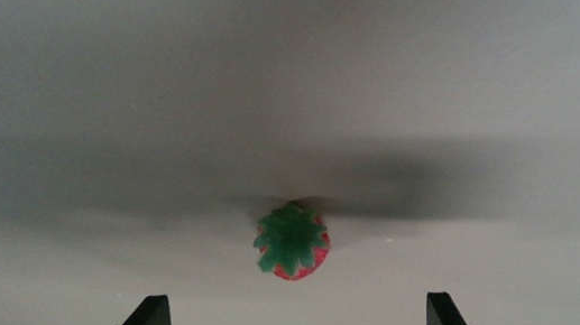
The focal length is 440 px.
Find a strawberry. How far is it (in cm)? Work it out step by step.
Position in the image: (292, 241)
Opposite edges: (275, 209), (306, 275)
Span in the image = √((306 - 275)² + (275 - 209)²) = 73 px
True span ≈ 3.1 cm
Distance = focal length · true span / span in the image = 440 · 3.1 / 73 = 18.7 cm
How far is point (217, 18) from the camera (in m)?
0.150
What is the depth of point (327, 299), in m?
0.237
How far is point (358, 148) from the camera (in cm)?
17.8
